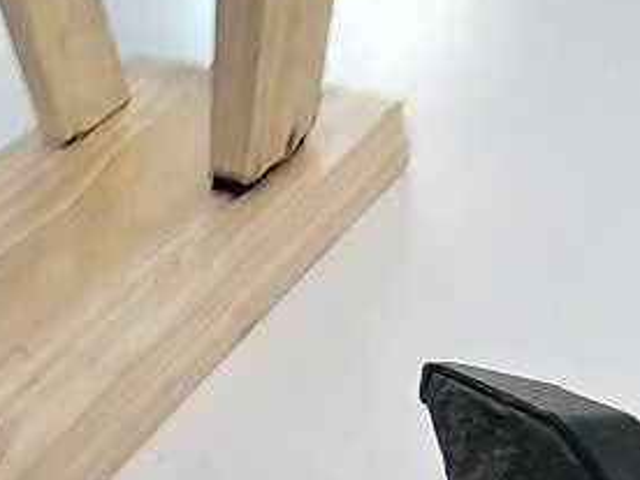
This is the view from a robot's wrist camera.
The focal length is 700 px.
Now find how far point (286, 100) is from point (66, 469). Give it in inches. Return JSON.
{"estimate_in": 5.1}
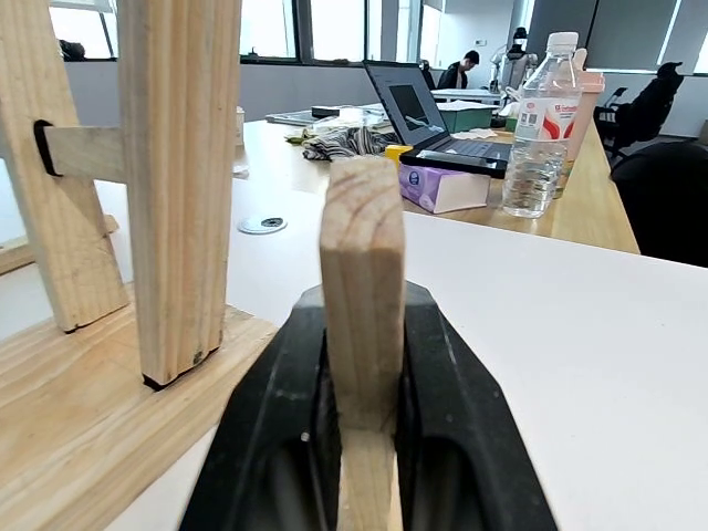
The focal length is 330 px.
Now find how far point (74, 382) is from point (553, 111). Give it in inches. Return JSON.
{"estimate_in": 20.3}
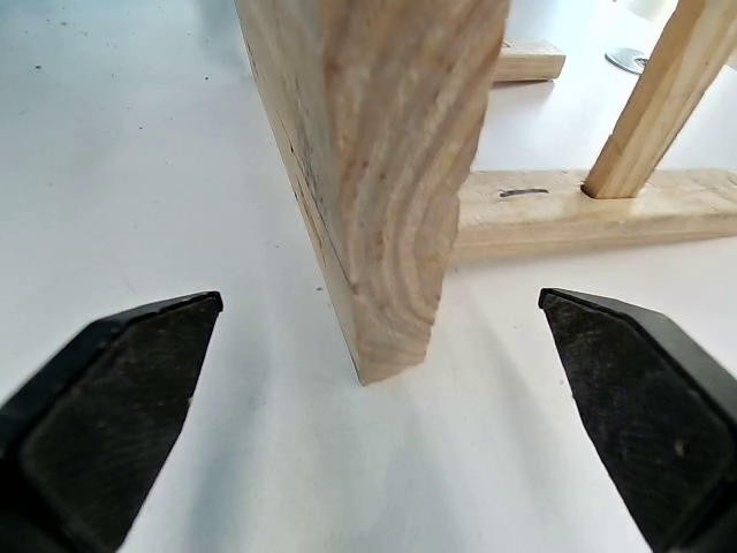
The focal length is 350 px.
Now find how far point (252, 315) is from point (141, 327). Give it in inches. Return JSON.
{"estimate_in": 2.8}
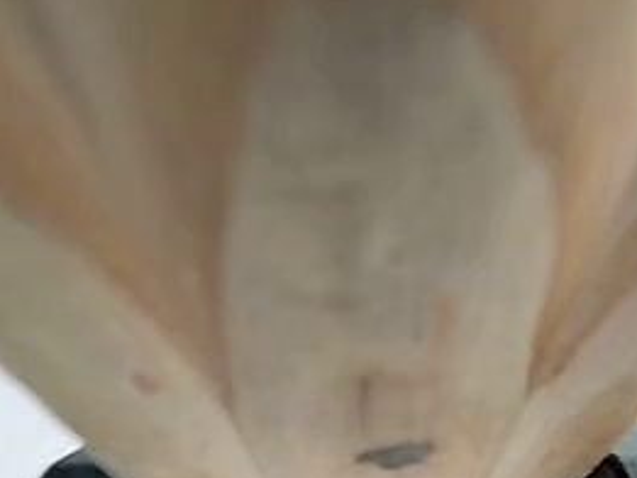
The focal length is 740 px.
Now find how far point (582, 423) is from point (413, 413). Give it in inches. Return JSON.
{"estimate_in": 0.6}
